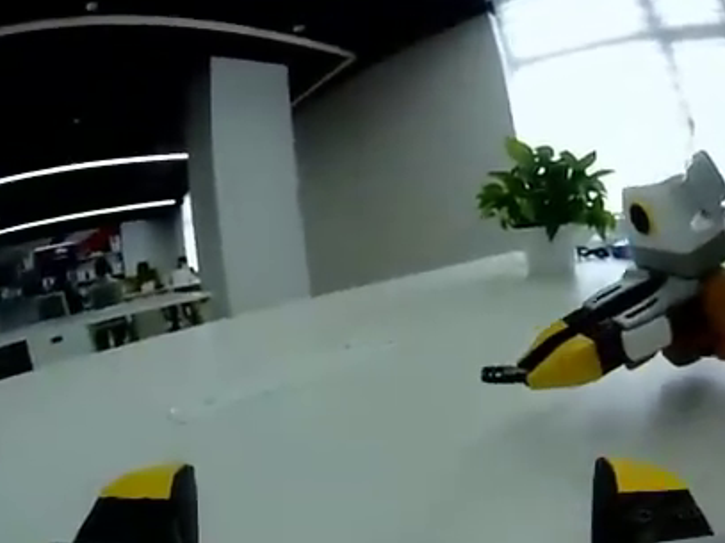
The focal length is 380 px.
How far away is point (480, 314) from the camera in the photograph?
58.0 centimetres

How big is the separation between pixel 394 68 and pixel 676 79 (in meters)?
2.183

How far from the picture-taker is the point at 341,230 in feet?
11.532

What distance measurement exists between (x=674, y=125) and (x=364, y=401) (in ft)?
7.777

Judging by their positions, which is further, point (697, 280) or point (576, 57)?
point (576, 57)

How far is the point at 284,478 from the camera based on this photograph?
0.206m

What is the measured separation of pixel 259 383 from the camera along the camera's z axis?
39.0 centimetres

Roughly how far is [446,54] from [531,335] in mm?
2743

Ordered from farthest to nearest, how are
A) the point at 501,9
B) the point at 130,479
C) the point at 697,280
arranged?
the point at 501,9 > the point at 697,280 > the point at 130,479

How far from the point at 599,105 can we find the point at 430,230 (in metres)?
1.545

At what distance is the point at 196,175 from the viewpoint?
106.30 inches

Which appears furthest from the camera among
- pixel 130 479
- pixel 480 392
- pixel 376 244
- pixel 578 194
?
pixel 376 244

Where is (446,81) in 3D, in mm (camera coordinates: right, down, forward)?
(605, -1443, 2534)

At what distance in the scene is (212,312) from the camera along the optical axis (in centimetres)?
269.8

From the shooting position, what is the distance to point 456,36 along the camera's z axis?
240.5 centimetres

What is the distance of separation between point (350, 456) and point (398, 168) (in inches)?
114.32

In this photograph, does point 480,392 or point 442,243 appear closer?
point 480,392

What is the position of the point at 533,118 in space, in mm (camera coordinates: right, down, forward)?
(1130, -1051, 2207)

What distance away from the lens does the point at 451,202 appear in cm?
265.4

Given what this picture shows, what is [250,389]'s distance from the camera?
1.231 ft

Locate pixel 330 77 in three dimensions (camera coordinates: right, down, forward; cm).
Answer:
(-33.4, -189.4, 332.9)

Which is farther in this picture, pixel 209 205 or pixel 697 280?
pixel 209 205

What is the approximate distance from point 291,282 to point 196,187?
42.19 inches
